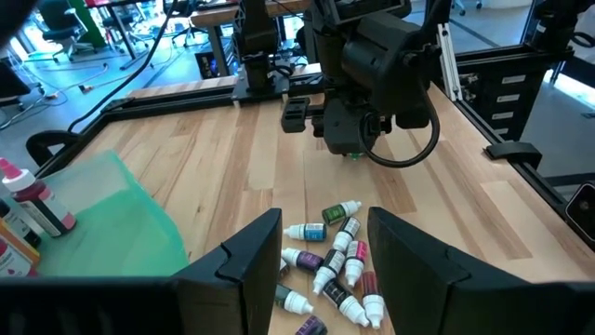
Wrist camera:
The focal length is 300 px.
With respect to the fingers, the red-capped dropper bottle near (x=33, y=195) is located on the left.
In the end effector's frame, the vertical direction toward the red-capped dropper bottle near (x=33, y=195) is down.
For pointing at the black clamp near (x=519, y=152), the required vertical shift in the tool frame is down.
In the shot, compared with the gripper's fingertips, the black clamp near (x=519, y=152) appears higher.
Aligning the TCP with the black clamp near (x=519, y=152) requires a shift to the right.
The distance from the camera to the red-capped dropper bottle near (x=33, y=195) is 366 mm.
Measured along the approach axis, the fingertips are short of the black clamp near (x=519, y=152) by 286 mm.
